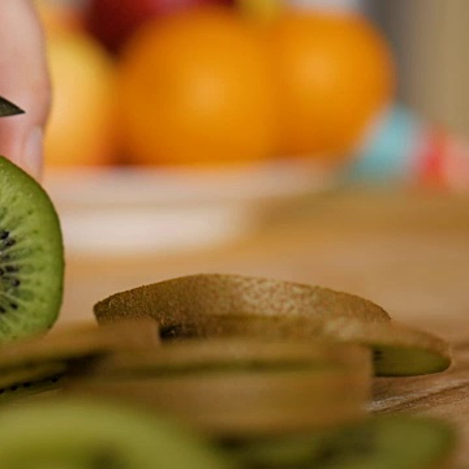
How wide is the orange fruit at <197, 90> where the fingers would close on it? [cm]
Close to 7.5 centimetres.
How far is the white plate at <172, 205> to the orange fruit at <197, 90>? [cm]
Roughly 5.6 centimetres.
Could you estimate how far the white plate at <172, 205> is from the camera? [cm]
I'd say 76.9 centimetres.
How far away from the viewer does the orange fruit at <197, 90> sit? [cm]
75.5 centimetres, roughly.
